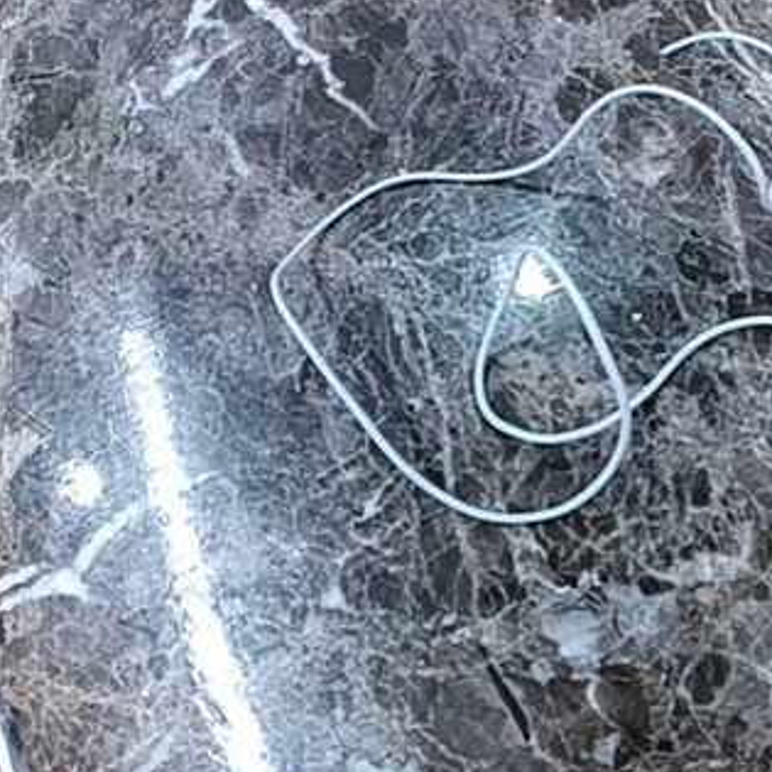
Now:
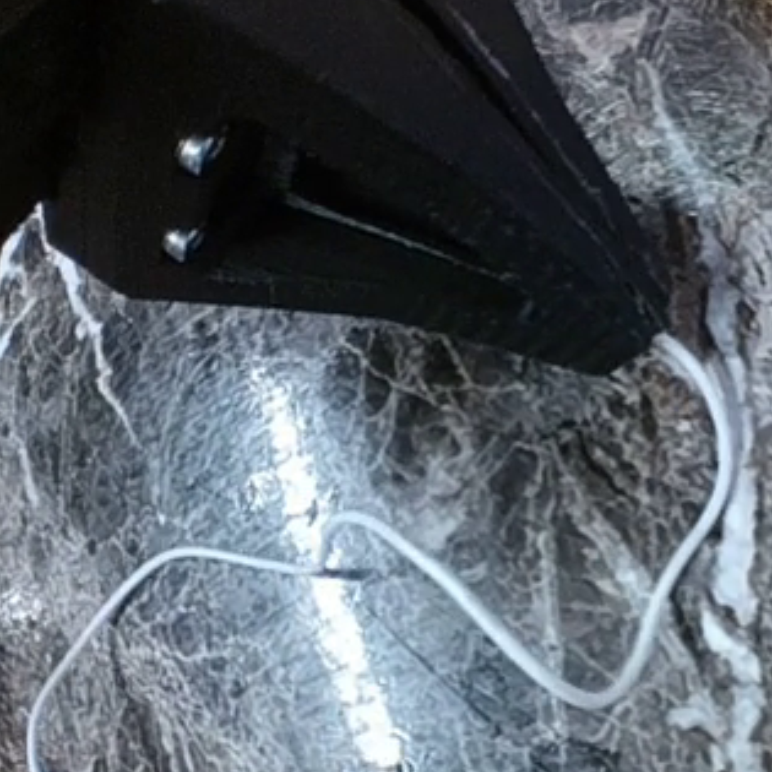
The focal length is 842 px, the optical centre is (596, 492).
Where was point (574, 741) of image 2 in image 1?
[756, 290]
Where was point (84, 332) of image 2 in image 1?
[308, 60]
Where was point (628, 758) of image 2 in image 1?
out of view
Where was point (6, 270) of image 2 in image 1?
[199, 23]
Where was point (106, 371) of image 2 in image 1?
[336, 84]
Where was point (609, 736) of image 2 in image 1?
out of view
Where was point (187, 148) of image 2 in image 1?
out of view
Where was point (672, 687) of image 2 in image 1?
out of view
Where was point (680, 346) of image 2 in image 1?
out of view
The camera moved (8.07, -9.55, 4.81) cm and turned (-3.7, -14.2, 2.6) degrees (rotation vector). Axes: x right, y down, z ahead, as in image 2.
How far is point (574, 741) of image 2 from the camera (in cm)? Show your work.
In image 1: (756, 290)
Lens distortion: small
Corrected for the turn = (756, 290) rotated by (3.7, 14.2, -2.6) degrees = (981, 199)
Parallax in y = 199 - 741 = -542 px
Pixels from centre = 199 - 492 = -293 px
Depth = (focal length * move down - pixels from centre * move ahead) / parallax = (842 * (-9.55) - (-293) * 4.81) / (-542) = (-8041.1 - (-1409.33)) / (-542) = -6631.77 / (-542) = 12.2 cm
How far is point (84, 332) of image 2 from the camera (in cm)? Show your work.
In image 1: (308, 60)
Lens distortion: too large to triangulate
Depth by eye: about 16.3 cm
